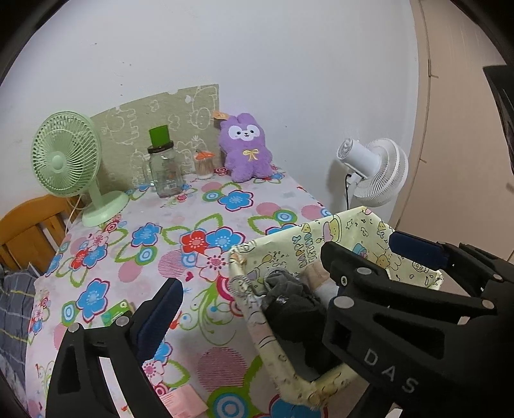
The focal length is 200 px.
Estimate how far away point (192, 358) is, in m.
0.183
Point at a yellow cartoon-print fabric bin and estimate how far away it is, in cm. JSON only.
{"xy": [308, 237], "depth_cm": 22.1}
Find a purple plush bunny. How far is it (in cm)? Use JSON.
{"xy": [246, 148], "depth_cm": 50.6}
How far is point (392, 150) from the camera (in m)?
0.556
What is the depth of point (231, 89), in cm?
50.1
